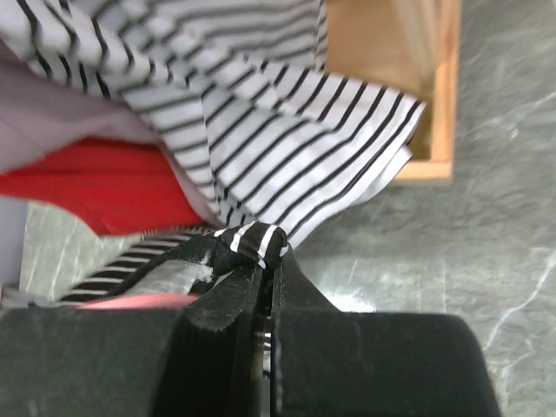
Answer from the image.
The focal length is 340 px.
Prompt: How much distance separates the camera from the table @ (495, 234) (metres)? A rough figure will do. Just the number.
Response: 0.31

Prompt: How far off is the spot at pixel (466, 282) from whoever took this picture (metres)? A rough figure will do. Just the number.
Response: 0.32

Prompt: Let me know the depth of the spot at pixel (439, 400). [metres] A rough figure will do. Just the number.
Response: 0.03

